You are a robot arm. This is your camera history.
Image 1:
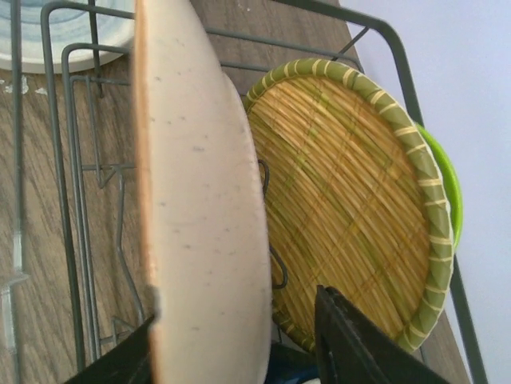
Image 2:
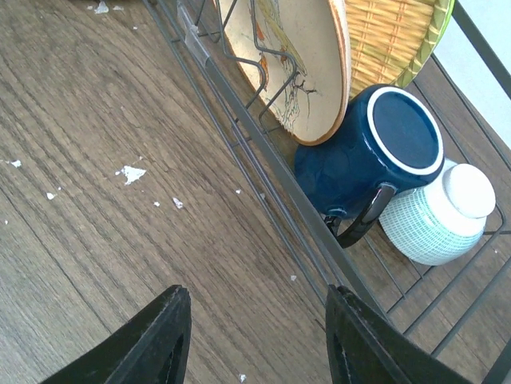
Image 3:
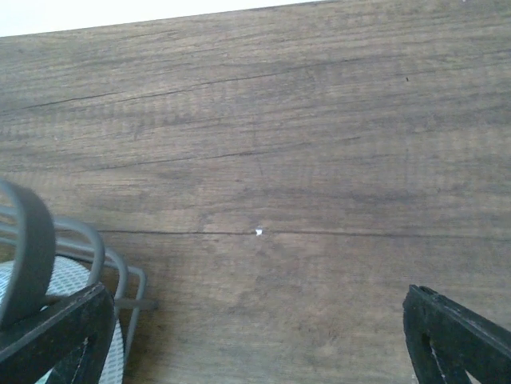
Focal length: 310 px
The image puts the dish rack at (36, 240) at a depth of 77 mm.
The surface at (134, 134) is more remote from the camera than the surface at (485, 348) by 153 mm.
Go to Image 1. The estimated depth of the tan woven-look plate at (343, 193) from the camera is 165 mm.
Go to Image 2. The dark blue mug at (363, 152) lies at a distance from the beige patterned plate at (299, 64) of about 77 mm.
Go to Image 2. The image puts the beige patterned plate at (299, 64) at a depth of 220 mm.
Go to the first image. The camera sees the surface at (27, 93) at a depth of 212 mm.
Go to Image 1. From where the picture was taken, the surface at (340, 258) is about 174 mm away.
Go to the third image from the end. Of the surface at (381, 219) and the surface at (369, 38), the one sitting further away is the surface at (369, 38).
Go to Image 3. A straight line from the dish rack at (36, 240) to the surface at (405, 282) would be 157 mm long.
